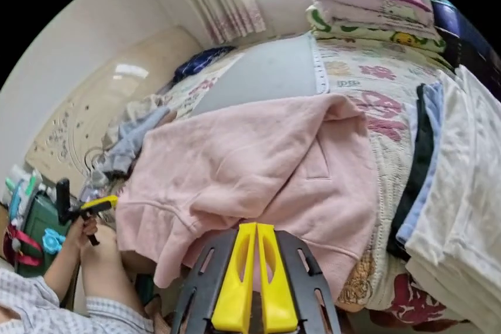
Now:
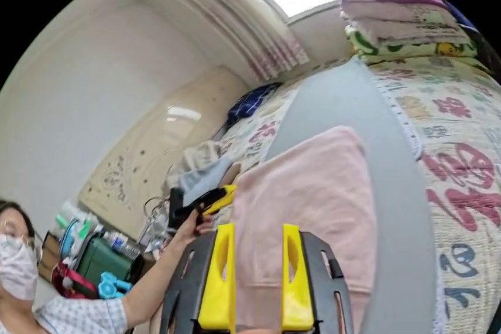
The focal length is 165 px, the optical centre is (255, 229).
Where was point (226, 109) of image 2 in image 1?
[175, 67]
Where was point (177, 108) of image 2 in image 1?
[125, 66]
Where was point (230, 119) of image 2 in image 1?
[177, 76]
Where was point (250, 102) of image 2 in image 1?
[198, 62]
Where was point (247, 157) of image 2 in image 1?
[184, 106]
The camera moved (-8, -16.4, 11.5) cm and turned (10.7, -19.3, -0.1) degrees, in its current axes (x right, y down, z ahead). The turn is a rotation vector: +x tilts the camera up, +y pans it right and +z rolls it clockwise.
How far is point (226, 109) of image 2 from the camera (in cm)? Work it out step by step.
Match in image 1: (175, 67)
Lens distortion: too large to triangulate
Depth ≈ 180.8 cm
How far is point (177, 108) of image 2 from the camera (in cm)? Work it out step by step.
Match in image 1: (125, 66)
Lens distortion: too large to triangulate
Depth ≈ 146.3 cm
